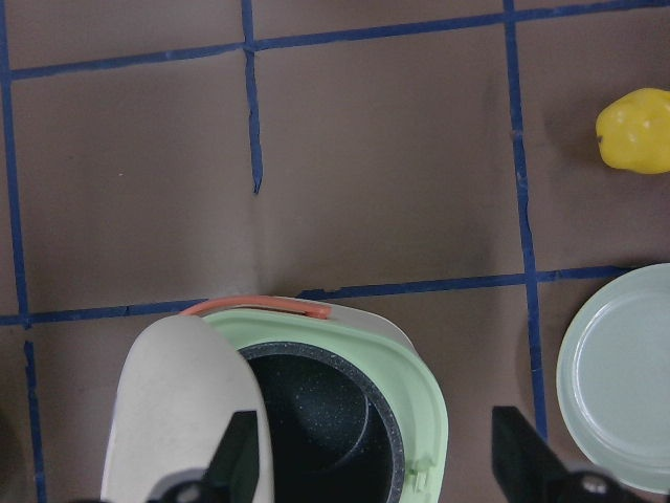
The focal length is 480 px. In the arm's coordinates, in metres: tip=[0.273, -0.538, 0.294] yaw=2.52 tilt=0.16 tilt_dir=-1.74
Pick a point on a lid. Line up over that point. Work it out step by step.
Lid: at (183, 410)
Where the gripper would land: (374, 362)
Gap right in the picture ≈ -0.096 m
Gap up in the picture ≈ -0.016 m
Picture right, in the arm's axes = (cos(yaw), sin(yaw)) = (cos(2.52), sin(2.52)) = (-0.813, 0.582)
Picture up, in the arm's axes = (-sin(yaw), cos(yaw)) = (-0.582, -0.813)
Move = gap right × picture right + gap up × picture up = -0.096 × (-0.813, 0.582) + (-0.016) × (-0.582, -0.813) = (0.087, -0.043) m
New position = tip + move = (0.273, -0.538) + (0.087, -0.043) = (0.360, -0.581) m
Length of the move = √(0.087² + (-0.043)²) = 0.097 m
Lined up before the move (within 0.02 m)? 0.097 ≥ 0.02, so no
